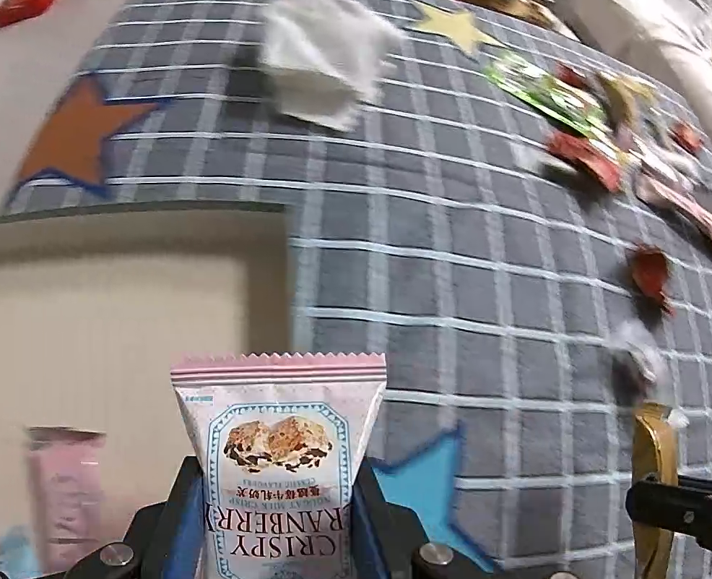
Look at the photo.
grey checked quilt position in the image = (466, 300)
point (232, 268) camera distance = 23.9cm
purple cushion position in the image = Not in view
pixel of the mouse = Mouse not visible
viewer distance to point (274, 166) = 28.0cm
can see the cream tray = Yes
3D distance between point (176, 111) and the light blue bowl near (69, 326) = Not in frame
